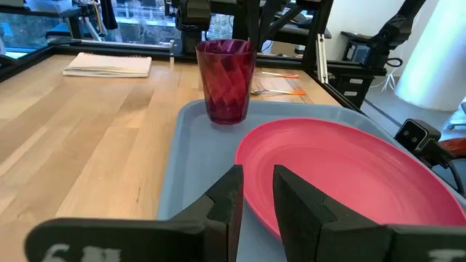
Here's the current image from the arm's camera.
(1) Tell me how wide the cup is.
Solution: 0.072 m.
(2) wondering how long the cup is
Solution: 0.131 m.
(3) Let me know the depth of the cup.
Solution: 0.309 m.
